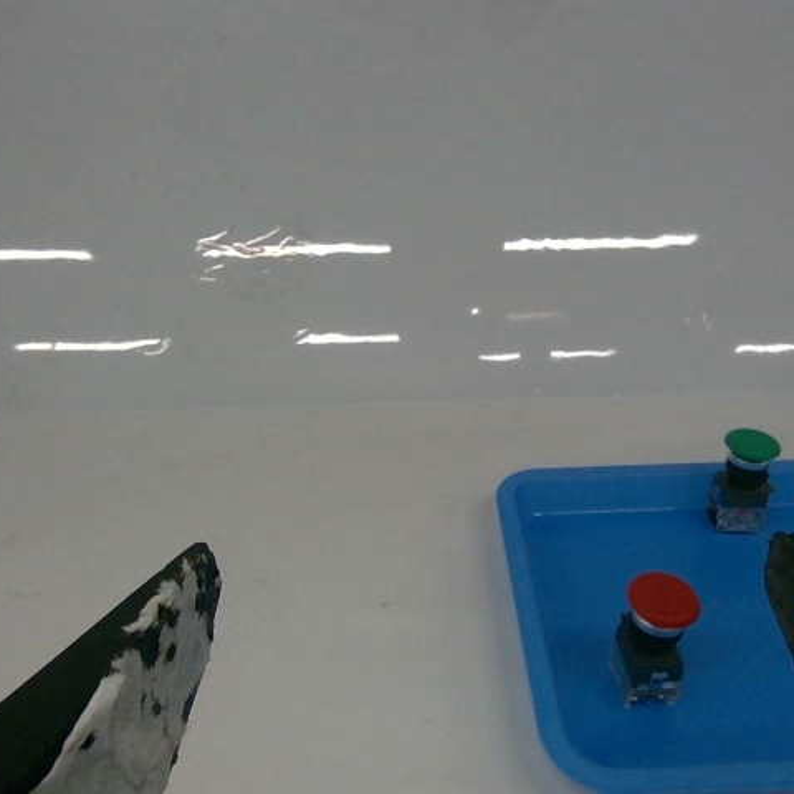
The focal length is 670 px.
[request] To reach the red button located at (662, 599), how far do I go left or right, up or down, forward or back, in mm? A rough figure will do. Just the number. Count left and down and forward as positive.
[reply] -111, +198, +180
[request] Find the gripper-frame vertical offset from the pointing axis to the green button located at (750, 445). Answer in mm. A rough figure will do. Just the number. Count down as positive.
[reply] +198
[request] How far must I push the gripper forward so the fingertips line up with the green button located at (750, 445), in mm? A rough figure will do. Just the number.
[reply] 330
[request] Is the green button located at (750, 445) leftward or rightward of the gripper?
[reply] right
